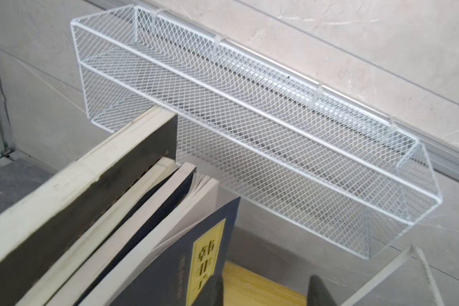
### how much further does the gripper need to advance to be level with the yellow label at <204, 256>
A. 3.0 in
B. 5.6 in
A

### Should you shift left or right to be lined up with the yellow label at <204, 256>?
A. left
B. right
A

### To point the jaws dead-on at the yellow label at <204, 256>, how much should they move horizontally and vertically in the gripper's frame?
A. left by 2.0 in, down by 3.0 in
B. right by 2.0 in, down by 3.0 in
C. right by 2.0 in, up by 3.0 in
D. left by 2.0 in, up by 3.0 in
A

